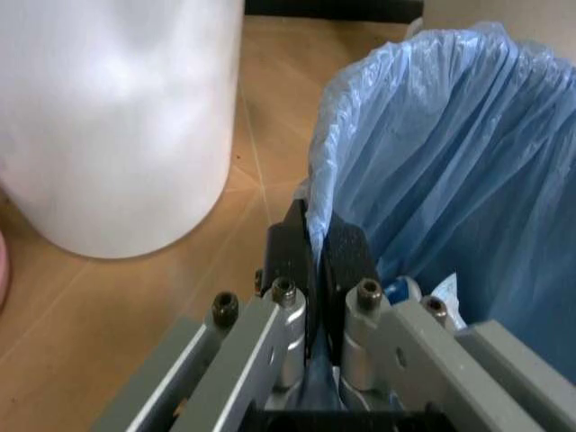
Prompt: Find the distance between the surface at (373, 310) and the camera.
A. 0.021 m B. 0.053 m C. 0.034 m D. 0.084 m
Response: D

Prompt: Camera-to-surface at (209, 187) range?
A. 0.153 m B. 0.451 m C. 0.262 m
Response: B

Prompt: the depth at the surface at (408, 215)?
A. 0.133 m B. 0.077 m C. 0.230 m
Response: C

